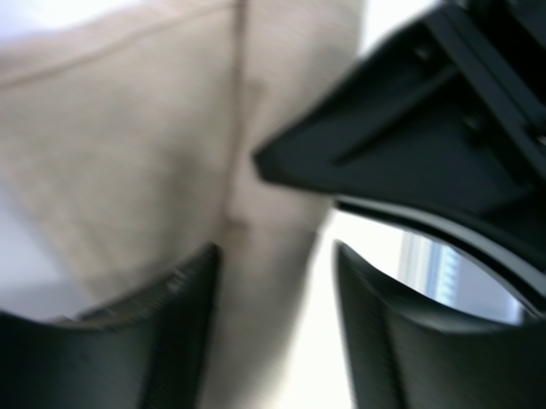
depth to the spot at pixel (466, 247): 12.0 cm.
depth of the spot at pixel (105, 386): 6.0 cm.
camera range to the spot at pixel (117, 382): 6.1 cm.
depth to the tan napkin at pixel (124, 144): 12.0 cm.
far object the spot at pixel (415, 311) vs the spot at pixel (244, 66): The spot at pixel (244, 66).
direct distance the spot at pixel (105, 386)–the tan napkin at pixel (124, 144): 8.4 cm.
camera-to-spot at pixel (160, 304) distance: 8.5 cm.
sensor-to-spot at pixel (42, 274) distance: 10.5 cm.
